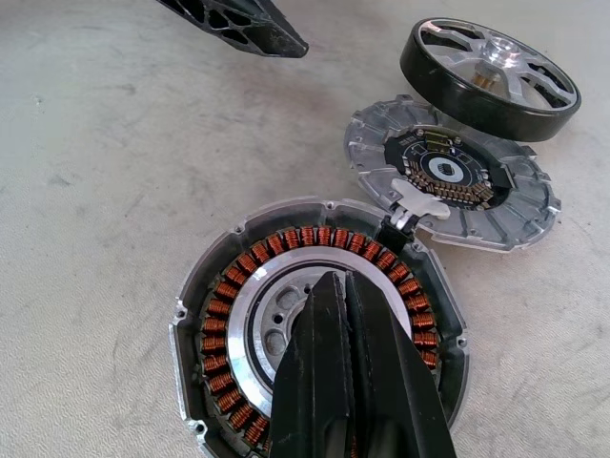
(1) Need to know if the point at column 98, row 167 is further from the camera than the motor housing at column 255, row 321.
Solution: yep
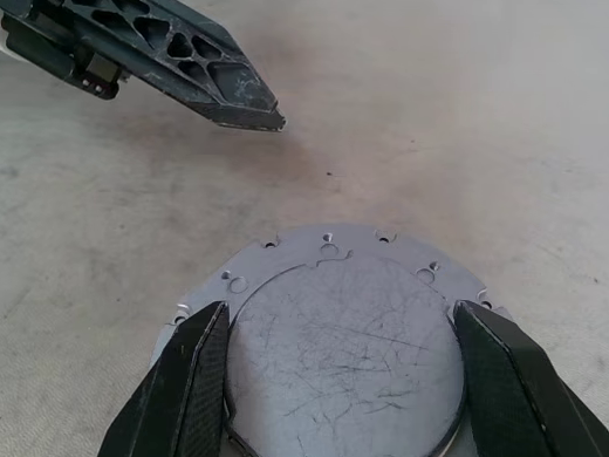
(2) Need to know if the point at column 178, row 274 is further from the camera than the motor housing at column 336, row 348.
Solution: yep
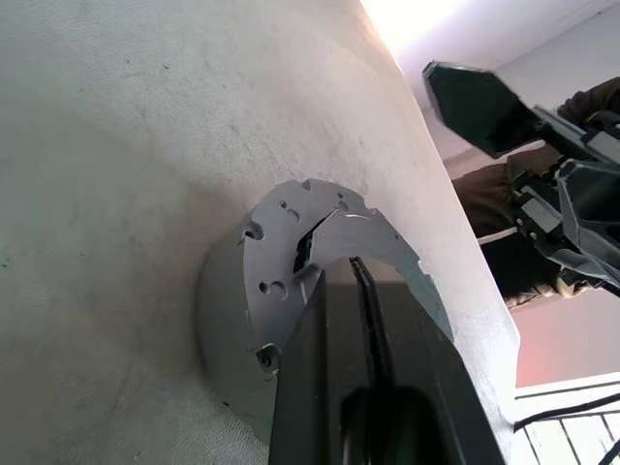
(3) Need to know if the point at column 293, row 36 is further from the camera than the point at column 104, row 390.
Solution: yep
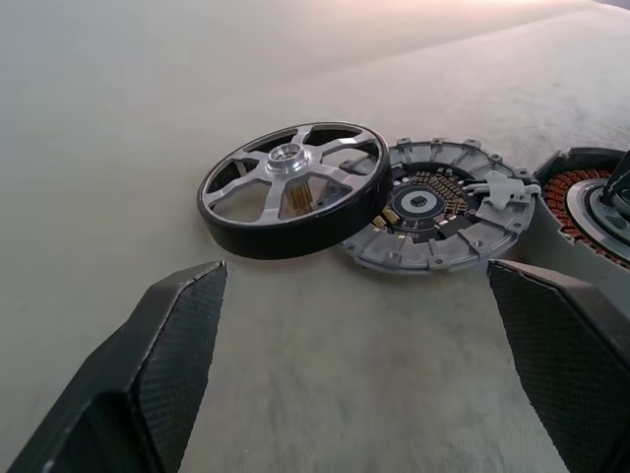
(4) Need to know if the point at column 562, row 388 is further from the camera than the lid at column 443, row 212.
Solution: nope
